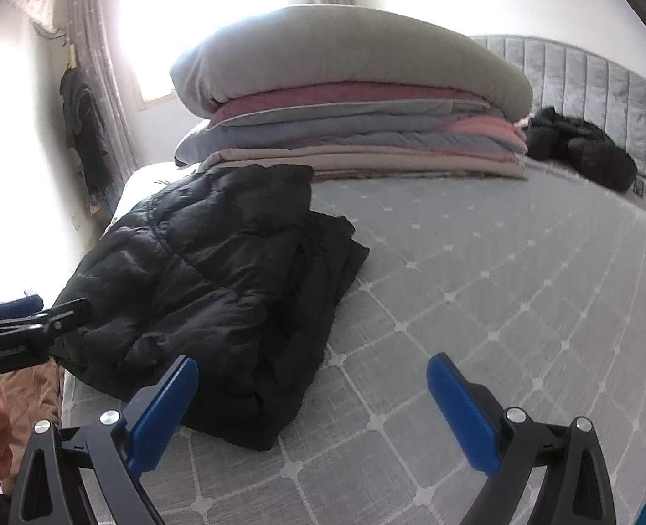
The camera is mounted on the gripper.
How far does the camera sit from the jacket at (x=218, y=288)? (Unit: centimeters)
Write unknown for anything that's not in the picture.
19.7
